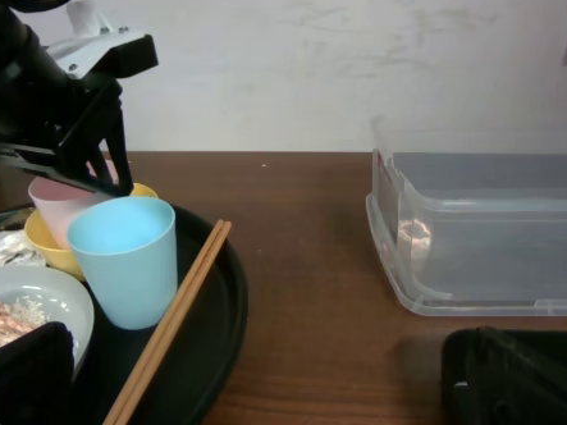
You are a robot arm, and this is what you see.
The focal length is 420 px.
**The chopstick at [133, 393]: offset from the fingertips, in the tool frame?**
left 3.4 in, down 6.1 in and forward 4.5 in

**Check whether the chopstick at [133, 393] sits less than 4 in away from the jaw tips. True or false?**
false

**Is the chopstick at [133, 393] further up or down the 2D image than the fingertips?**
down

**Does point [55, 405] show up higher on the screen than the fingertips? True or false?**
false

